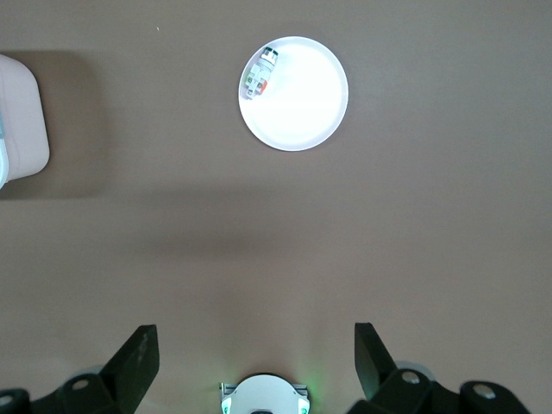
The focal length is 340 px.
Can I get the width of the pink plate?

187mm

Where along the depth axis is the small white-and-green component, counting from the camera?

540mm

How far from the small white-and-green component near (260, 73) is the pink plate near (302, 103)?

89mm

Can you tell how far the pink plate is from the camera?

579mm

